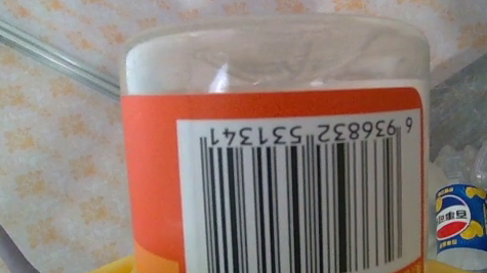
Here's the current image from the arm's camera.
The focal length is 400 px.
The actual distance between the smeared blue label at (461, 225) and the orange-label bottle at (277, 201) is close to 418 millimeters.
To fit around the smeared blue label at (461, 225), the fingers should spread 51 millimeters.
